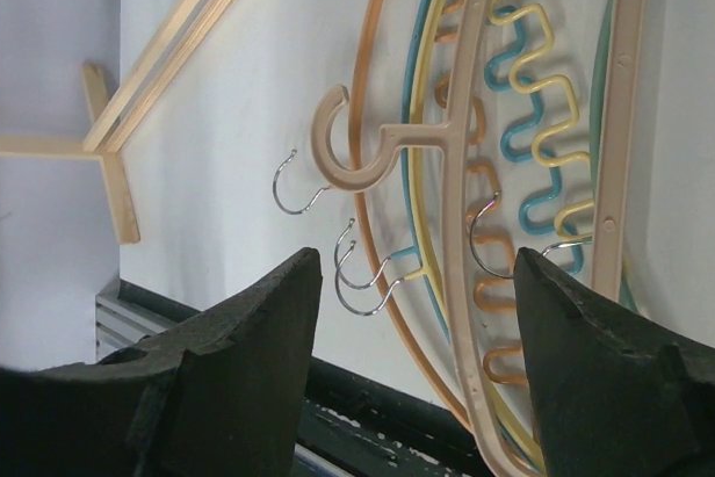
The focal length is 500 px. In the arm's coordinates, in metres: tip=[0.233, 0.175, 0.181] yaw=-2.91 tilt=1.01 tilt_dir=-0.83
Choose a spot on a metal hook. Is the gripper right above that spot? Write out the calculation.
Metal hook: at (294, 212)
Spot straight below the gripper: (587, 218)
Error right in the picture ~ -0.256 m
Error up in the picture ~ -0.011 m
Picture right, in the arm's axes = (cos(yaw), sin(yaw)) = (cos(-2.91), sin(-2.91)) = (-0.973, -0.230)
Picture up, in the arm's axes = (-sin(yaw), cos(yaw)) = (0.230, -0.973)
Move = error right * picture right + error up * picture up = -0.256 * (-0.973, -0.230) + (-0.011) * (0.230, -0.973) = (0.247, 0.070) m
Target = tip + move = (0.233, 0.175) + (0.247, 0.070) = (0.480, 0.245) m
Length of the move = sqrt(0.247**2 + 0.070**2) = 0.257 m
Lined up (within 0.02 m)? 0.257 >= 0.02, so no
